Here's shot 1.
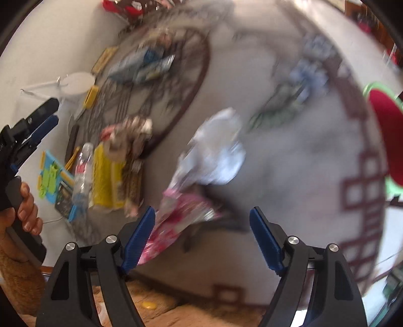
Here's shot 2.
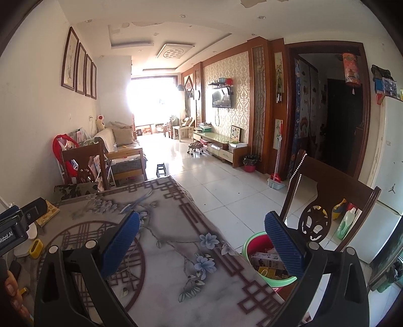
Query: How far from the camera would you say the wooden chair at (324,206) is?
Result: about 46.6 cm
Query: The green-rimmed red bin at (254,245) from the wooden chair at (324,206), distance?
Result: about 33.4 cm
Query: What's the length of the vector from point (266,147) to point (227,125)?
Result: about 126.3 cm
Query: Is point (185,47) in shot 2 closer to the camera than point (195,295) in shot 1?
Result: no
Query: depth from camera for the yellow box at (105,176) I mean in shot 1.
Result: about 23.4 cm
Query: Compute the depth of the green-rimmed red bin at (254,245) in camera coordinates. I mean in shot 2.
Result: about 53.2 cm
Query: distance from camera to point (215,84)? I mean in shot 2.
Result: about 310.6 cm
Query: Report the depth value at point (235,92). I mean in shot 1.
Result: about 18.6 cm
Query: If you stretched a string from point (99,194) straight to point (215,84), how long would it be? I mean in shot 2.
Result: about 329.2 cm
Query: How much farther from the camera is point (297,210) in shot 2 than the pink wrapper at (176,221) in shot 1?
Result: 144.4 cm
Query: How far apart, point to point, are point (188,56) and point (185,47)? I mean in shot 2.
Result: about 69.1 cm
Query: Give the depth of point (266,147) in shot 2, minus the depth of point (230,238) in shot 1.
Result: 222.4 cm
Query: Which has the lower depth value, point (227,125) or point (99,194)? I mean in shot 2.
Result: point (99,194)
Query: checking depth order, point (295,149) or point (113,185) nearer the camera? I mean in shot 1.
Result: point (295,149)
